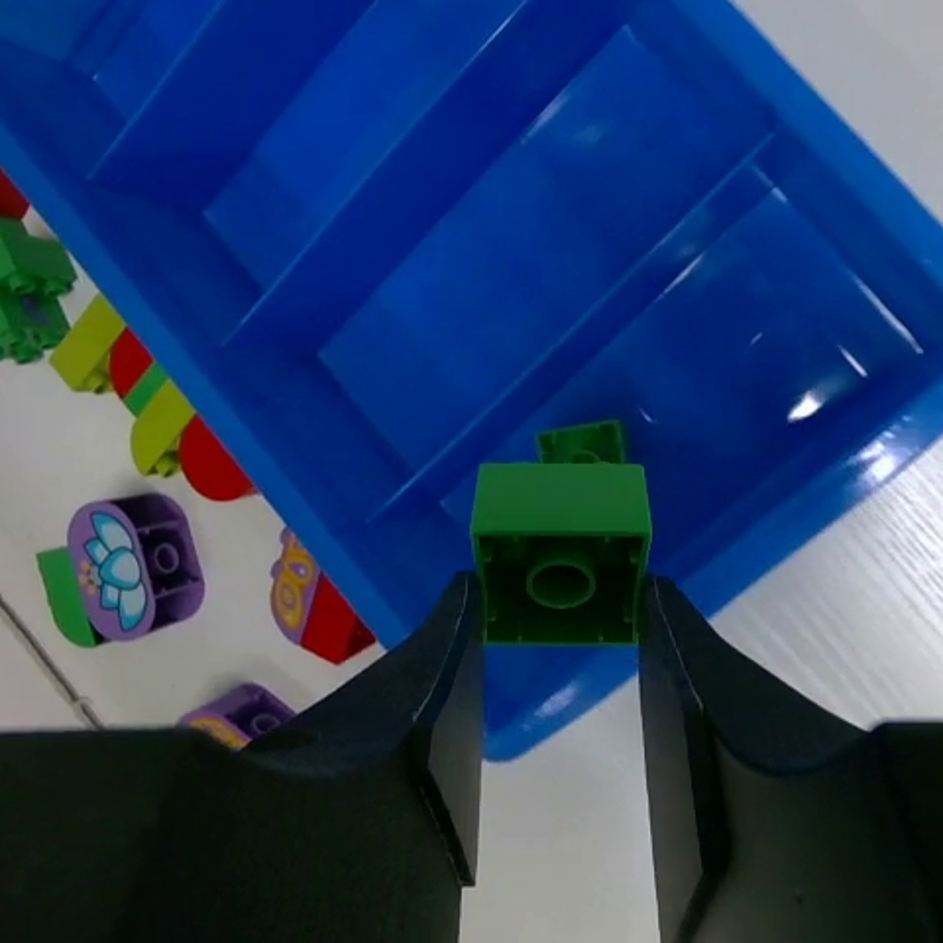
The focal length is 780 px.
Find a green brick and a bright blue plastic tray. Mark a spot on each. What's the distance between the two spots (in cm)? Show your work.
Green brick: pixel (562, 531), depth ≈ 13.5 cm
Bright blue plastic tray: pixel (411, 234), depth ≈ 30.0 cm
Gap across the image ≈ 12.2 cm
Depth gap = 30.0 - 13.5 = 16.5 cm
Total distance = √(gap across the image² + depth gap²) = √(12.2² + 16.5²) = 20.5 cm
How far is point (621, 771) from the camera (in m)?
0.316
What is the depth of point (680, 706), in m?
0.085
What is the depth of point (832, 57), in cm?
26.6
